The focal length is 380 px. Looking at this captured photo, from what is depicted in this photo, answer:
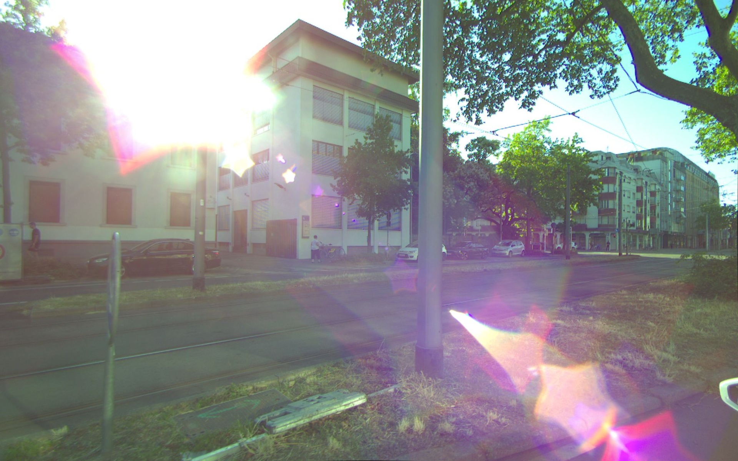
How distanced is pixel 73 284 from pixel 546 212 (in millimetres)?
44374

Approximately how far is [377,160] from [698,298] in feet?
59.9

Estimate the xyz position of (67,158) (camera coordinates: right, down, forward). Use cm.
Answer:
(-1415, -332, 1758)

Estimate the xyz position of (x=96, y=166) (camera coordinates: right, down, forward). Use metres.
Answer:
(-13.34, -3.10, 18.35)

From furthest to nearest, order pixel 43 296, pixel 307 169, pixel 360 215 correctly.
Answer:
1. pixel 360 215
2. pixel 307 169
3. pixel 43 296

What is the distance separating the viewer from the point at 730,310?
677cm

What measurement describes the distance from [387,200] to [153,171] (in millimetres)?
14059

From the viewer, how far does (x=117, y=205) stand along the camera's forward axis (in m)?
18.9

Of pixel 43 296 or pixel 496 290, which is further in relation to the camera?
pixel 496 290

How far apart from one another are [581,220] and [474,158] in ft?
133

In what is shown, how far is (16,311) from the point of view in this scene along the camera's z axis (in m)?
7.18

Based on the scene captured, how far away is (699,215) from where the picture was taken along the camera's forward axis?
7490cm

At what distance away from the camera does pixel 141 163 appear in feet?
64.3

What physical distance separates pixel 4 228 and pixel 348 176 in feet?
54.0

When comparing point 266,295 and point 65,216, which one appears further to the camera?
point 65,216

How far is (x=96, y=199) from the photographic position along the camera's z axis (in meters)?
18.3

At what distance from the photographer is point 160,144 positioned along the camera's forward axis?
2019 cm

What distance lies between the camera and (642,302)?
24.0 feet

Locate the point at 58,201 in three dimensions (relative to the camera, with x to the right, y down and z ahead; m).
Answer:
(-14.40, -1.38, 17.38)

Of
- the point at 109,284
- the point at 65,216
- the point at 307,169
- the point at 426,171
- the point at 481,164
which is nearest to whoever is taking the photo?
the point at 426,171

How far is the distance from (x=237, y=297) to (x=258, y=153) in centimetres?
2507

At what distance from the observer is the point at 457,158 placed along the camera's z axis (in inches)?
1669

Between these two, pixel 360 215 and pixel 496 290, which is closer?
pixel 496 290
